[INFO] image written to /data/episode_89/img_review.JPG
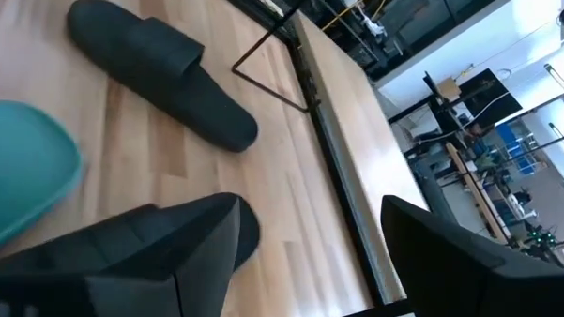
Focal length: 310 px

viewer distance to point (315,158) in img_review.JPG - 0.59 meters
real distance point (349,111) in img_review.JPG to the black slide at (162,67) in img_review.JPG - 0.22 meters
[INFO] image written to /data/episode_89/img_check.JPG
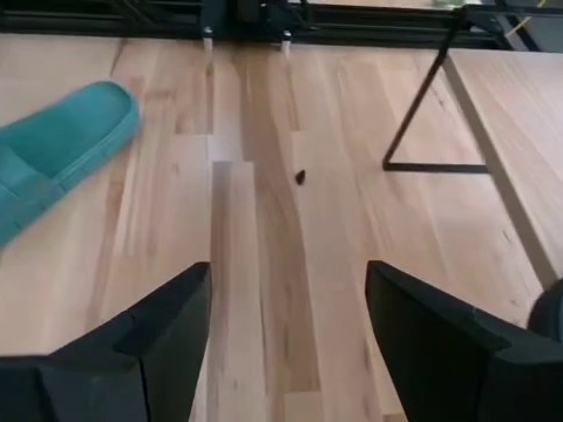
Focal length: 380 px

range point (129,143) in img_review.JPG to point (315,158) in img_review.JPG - 0.36 meters
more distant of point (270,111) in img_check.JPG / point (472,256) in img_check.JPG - point (270,111) in img_check.JPG
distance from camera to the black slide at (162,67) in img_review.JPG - 0.31 meters
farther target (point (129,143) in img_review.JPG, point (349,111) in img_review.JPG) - point (349,111) in img_review.JPG
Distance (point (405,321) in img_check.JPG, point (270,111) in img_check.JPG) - 0.40 meters
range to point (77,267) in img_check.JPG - 0.32 meters
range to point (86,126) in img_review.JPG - 0.27 meters
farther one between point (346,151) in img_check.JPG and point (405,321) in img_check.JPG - point (346,151) in img_check.JPG
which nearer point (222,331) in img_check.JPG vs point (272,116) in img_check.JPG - point (222,331) in img_check.JPG
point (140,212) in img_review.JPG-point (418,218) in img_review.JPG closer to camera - point (418,218) in img_review.JPG
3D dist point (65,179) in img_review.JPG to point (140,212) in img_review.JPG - 0.06 meters
